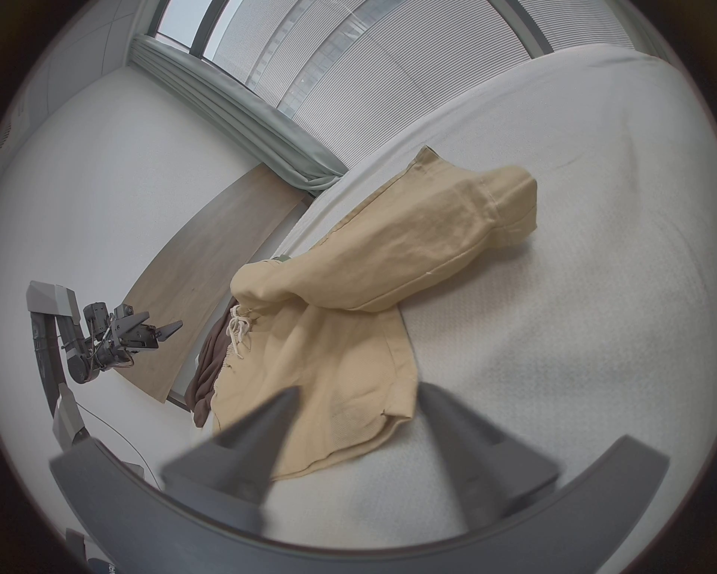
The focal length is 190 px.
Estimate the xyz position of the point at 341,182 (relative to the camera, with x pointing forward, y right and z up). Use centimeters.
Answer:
(87.8, -8.6, 51.2)

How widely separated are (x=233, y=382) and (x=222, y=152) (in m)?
1.435

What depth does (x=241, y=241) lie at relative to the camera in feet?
3.037

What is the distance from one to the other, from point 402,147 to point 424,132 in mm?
68

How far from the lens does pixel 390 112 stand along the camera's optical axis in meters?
0.832

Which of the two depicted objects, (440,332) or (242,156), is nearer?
(440,332)

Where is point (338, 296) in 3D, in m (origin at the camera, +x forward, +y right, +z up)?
(0.112, -0.012, -0.005)

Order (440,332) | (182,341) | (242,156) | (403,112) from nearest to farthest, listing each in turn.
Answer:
(440,332) → (182,341) → (403,112) → (242,156)

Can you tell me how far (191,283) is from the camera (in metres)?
0.722

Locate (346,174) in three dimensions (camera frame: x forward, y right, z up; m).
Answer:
(1.038, -0.070, 0.661)

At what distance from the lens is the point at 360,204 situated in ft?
0.936

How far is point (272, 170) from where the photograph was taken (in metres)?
1.127

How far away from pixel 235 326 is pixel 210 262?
27.73 inches

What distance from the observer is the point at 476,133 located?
176mm

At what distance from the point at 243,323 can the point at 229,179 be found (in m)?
1.133

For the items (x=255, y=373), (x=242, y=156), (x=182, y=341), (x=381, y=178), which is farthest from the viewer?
(x=242, y=156)

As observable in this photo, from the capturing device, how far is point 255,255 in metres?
0.973

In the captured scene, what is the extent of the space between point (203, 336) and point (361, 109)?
142.3cm

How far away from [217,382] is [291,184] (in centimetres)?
122.4

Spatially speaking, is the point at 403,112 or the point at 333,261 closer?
the point at 333,261

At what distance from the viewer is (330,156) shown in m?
1.075

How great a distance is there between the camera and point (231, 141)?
99.7cm

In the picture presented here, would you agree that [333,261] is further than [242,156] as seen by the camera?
No
